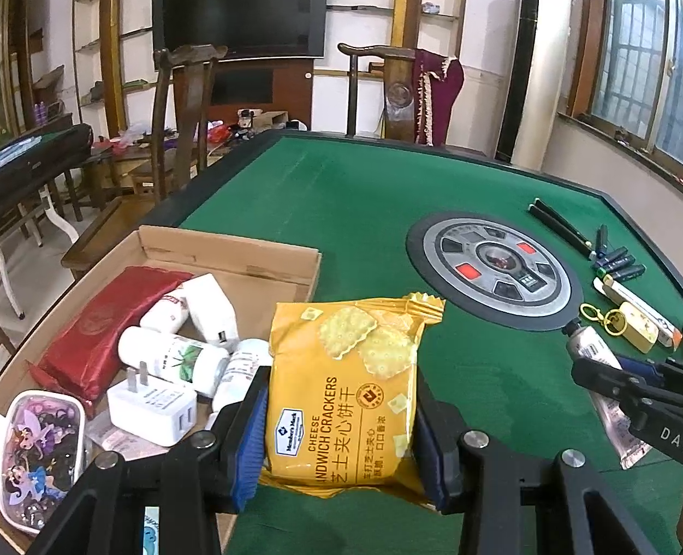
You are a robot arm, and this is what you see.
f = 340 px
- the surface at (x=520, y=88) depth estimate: 1.516 m
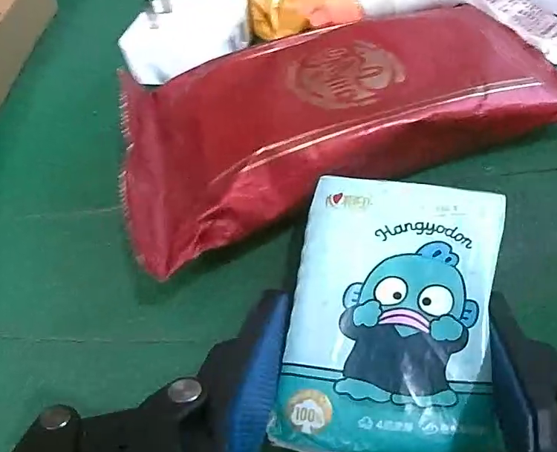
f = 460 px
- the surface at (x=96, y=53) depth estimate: 0.219 m
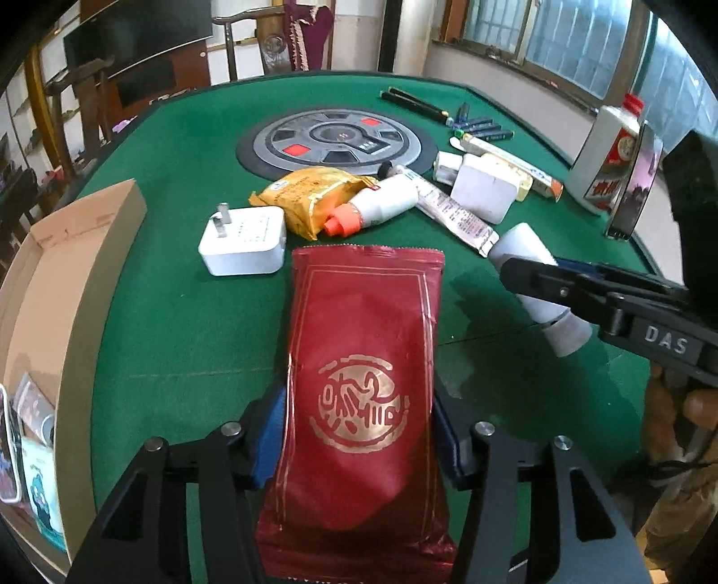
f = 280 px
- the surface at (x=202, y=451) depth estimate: 0.063 m
